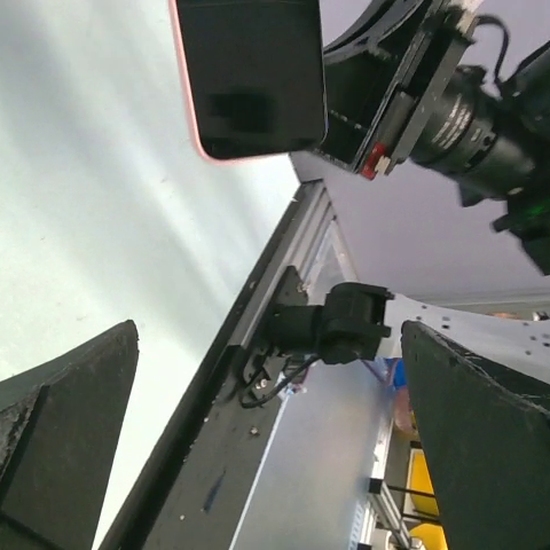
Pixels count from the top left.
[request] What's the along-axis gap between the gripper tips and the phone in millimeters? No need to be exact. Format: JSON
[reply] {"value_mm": 142}
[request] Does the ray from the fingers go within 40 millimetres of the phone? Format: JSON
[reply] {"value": true}
